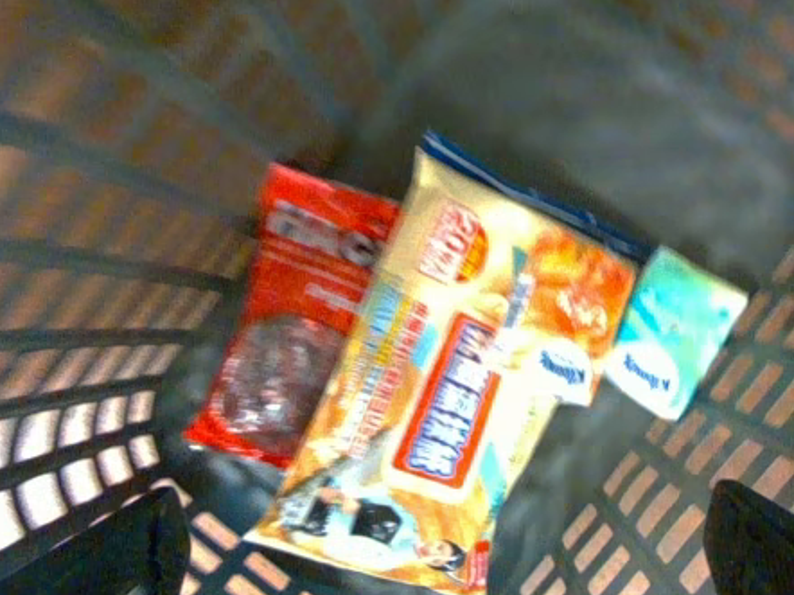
Taking horizontal pixel position as a number rising toward the right, does the teal pack at x=687, y=306 score higher than the snack packet at x=327, y=222?
A. yes B. no
Answer:
A
Which direction would be a mistaken instruction for sliding from the snack packet at x=327, y=222 over to the teal pack at x=687, y=306 in this image, left or right?
A. right B. left
Answer:
B
